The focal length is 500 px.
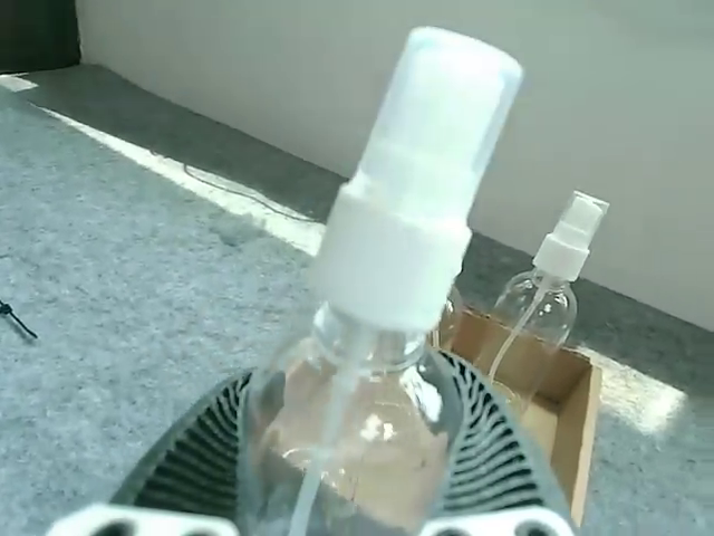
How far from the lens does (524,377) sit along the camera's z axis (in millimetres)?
276

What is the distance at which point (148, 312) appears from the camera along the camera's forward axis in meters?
0.329

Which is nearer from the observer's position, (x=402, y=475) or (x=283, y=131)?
(x=402, y=475)

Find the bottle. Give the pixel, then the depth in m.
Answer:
(368,370), 0.089 m

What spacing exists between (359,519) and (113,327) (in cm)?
27.5

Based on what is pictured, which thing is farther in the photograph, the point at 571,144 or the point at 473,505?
the point at 571,144

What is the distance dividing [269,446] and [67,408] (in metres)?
0.224

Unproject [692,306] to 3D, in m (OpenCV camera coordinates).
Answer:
(0.272, 0.032, 0.425)

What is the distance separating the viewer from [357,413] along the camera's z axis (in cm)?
8.9

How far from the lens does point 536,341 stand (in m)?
0.263

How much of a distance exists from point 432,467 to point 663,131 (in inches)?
15.06

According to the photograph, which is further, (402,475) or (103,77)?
(103,77)

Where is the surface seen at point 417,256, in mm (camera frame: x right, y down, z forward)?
(8, -2, 79)

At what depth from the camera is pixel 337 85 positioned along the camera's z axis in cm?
49.9

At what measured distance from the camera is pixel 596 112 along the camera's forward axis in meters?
0.396

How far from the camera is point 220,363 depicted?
305 mm

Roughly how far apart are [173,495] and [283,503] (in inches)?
0.77

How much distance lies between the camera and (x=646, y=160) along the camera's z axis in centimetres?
39.4
